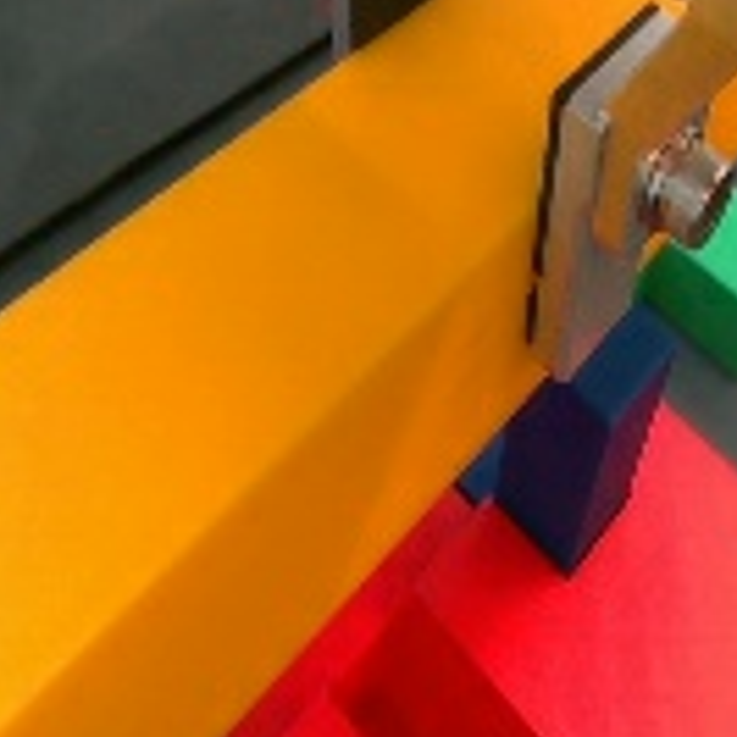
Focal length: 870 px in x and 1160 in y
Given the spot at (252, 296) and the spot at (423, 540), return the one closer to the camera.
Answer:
The spot at (252, 296).
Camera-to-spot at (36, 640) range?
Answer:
88 mm.
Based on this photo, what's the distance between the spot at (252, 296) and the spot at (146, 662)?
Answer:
35 mm.
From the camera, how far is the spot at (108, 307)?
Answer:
109 mm.
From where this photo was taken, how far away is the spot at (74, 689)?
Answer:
89 mm.
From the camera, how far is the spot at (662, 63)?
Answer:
103 mm.
